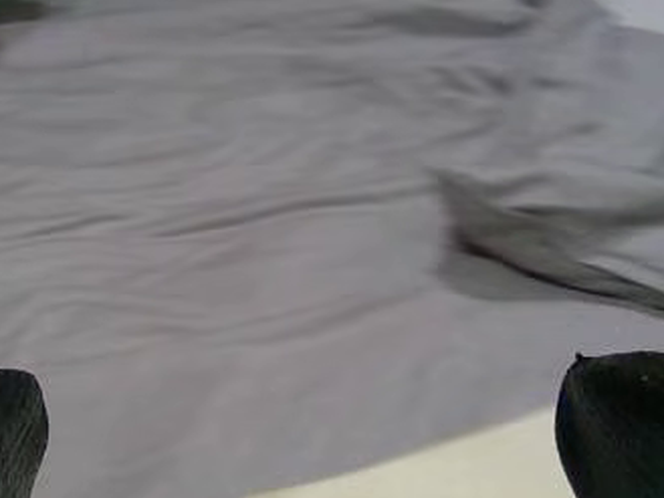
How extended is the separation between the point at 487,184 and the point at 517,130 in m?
0.205

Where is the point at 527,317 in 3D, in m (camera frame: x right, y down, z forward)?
(0.124, 0.045, 0.534)

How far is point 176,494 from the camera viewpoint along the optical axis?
0.392 m

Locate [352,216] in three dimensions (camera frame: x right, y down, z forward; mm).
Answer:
(14, -23, 624)

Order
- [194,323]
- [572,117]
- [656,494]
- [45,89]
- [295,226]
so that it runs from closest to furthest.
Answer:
[656,494], [194,323], [295,226], [572,117], [45,89]

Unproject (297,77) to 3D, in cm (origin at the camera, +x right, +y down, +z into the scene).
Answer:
(-3.6, -17.2, 84.8)

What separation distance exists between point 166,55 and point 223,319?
480 mm

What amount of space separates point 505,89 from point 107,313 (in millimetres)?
456

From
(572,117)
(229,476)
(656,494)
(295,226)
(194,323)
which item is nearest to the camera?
(656,494)

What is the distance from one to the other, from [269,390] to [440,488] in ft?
0.361

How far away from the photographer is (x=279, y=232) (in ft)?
1.948

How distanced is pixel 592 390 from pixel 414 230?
0.526 metres

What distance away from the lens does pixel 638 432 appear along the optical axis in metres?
0.086

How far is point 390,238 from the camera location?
0.607 meters

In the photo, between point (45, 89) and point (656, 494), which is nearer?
point (656, 494)

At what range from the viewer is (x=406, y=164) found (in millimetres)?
708

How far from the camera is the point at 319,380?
1.559 feet

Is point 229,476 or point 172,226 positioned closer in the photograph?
point 229,476

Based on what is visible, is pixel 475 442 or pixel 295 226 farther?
pixel 295 226

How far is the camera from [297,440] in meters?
0.433

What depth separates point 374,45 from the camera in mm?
911

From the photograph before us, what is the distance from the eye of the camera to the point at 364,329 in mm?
517

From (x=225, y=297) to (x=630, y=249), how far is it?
0.856ft
